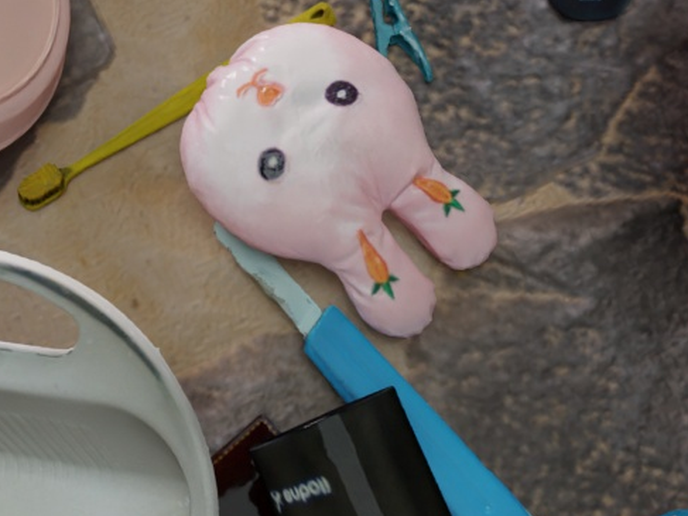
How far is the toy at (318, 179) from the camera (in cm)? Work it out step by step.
Edges: (206, 78), (483, 263)
Physical size: about 16.1 cm
Size in the image = sqrt((483 - 206)^2 + (263 - 78)^2) = 333 px
Focal length: about 1300 px
Distance = focal length * physical size / size in the image = 1300 * 16.1 / 333 = 62.9 cm
